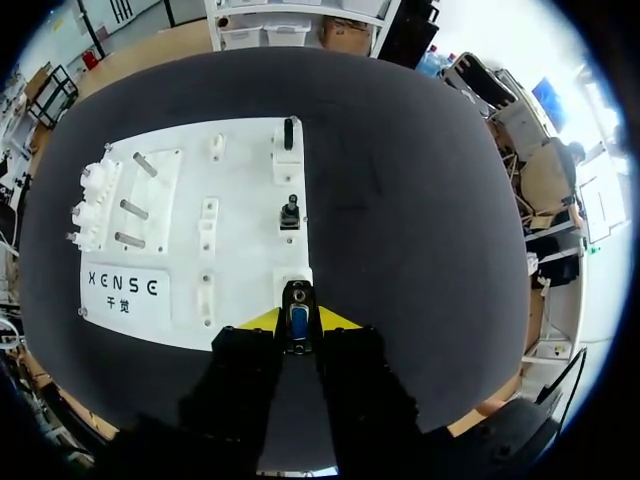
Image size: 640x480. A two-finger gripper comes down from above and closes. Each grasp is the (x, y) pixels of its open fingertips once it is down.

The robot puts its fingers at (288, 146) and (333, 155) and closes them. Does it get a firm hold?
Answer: No

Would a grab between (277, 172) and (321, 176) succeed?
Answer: No

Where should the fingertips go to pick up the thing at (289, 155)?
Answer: [[267, 146], [307, 146]]

